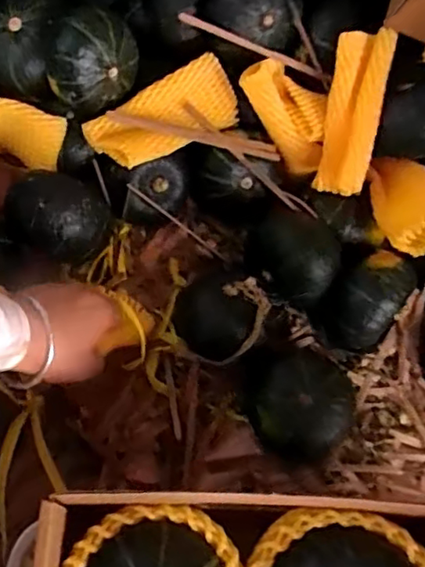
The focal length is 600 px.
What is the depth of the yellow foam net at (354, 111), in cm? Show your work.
Opposite edges: (368, 34), (337, 194)
Actual span ≈ 14.5 cm
Apparent span = √((368 - 337)² + (194 - 34)²) = 163 px
Distance from the camera = focal length × actual span / apparent span = 600 × 14.5 / 163 = 53.4 cm
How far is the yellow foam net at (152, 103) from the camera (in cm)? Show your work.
Opposite edges: (95, 151), (227, 77)
Actual span ≈ 14.1 cm
Apparent span = √((227 - 95)² + (151 - 77)²) = 151 px
Distance from the camera = focal length × actual span / apparent span = 600 × 14.1 / 151 = 56.0 cm
